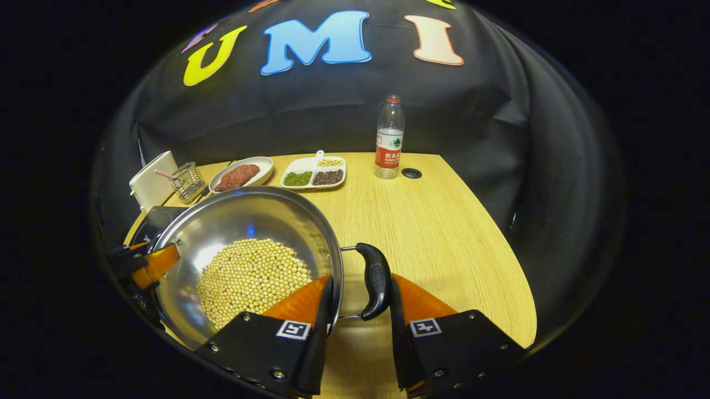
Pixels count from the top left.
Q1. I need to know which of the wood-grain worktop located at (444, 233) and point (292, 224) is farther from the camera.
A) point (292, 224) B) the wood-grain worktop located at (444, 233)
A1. B) the wood-grain worktop located at (444, 233)

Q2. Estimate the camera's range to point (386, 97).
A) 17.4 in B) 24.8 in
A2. A) 17.4 in

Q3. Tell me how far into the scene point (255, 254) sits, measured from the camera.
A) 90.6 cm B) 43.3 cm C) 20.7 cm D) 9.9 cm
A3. C) 20.7 cm

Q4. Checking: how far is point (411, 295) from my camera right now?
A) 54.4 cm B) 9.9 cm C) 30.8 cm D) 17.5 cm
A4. B) 9.9 cm

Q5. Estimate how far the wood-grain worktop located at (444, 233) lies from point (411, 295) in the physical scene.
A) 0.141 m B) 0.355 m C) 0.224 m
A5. C) 0.224 m

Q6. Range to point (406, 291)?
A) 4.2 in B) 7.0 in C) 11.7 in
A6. A) 4.2 in

